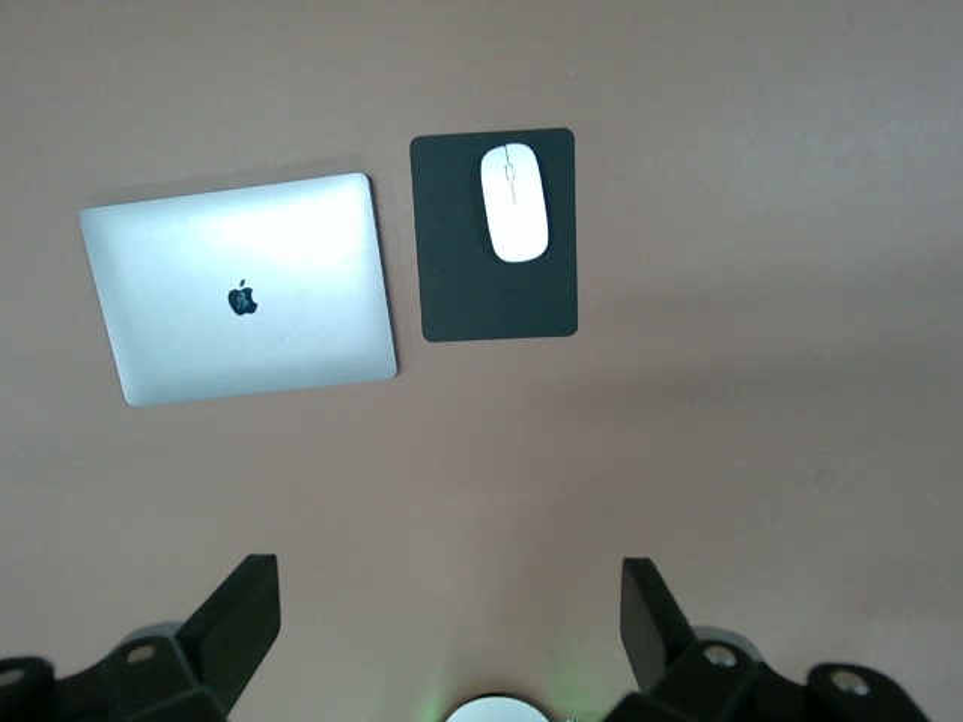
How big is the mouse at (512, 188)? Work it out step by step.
Actual size ~ 11.3 cm
Endpoints: (506, 145), (523, 261)
Size in the image = sqrt((523 - 506)**2 + (261 - 145)**2) = 117 px
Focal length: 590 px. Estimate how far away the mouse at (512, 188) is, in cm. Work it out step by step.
Depth = focal length * actual size / size in the image = 590 * 11.3 / 117 = 57.0 cm
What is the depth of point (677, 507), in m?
0.659
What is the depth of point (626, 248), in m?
0.602
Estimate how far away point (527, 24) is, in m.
0.559
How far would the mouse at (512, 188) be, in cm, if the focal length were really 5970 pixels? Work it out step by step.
Depth = focal length * actual size / size in the image = 5970 * 11.3 / 117 = 576.6 cm
